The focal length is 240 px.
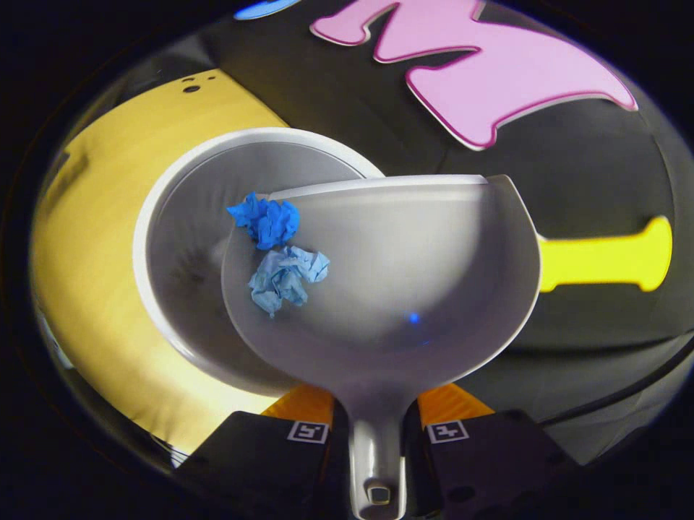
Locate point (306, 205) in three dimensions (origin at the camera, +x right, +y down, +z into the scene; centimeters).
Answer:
(-3.2, -4.8, 17.4)

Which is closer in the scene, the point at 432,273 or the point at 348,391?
the point at 348,391

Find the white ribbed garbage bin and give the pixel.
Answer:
(157, 217)

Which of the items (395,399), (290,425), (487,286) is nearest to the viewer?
(290,425)

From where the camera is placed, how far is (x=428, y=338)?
137 millimetres

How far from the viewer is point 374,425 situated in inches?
3.23

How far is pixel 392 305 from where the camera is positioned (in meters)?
0.153

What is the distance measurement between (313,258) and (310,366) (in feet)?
0.269

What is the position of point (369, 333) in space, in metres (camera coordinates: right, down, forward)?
(0.015, 0.056, 0.148)

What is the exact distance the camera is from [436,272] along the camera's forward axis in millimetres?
150

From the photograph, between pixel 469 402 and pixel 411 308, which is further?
pixel 411 308

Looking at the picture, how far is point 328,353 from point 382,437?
72mm

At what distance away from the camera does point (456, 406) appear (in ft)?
0.252

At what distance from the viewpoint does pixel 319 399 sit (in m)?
0.095

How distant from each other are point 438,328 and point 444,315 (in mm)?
11

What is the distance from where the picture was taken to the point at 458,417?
68 mm

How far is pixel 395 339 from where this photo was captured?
142mm
